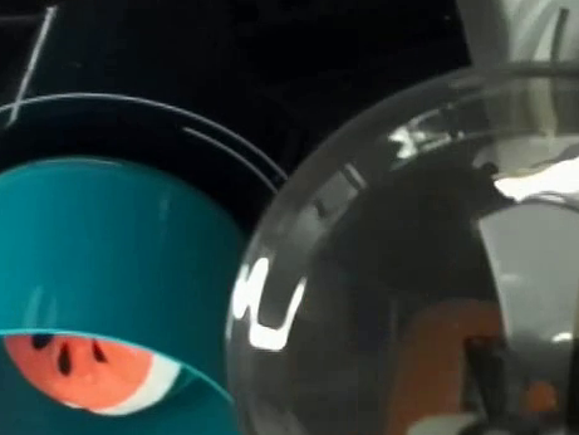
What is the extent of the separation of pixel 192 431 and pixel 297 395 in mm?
165

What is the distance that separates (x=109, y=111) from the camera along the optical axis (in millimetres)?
306

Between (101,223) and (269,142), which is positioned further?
(269,142)

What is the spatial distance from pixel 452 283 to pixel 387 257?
14mm

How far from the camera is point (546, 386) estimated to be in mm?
157

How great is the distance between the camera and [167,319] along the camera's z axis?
0.270m

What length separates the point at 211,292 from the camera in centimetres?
29.1

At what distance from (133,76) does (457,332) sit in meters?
0.158

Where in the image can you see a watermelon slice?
(89, 371)

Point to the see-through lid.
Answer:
(435,254)

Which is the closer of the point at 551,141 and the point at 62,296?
the point at 551,141

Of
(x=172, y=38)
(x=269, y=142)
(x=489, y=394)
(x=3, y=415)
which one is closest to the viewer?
(x=489, y=394)

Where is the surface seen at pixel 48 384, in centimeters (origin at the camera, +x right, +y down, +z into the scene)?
(-8.8, 6.2, 34.5)

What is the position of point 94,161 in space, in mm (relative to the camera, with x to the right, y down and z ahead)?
(-63, -18, 309)

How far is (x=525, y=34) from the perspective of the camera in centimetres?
20.3

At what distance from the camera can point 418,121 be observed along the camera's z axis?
0.170 meters

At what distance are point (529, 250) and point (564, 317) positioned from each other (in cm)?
1.3

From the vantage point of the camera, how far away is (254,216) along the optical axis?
1.112ft

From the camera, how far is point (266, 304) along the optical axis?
0.184m
